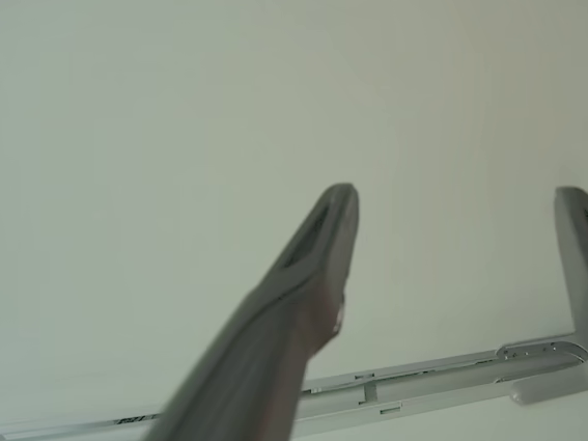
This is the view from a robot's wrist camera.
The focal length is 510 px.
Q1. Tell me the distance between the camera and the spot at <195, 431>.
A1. about 2.8 inches

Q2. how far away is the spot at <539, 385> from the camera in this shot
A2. about 31.2 inches

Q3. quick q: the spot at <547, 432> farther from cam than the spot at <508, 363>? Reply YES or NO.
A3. NO

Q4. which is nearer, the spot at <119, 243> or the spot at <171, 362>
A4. the spot at <119, 243>

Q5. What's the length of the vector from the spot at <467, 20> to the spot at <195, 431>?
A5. about 25.1 inches

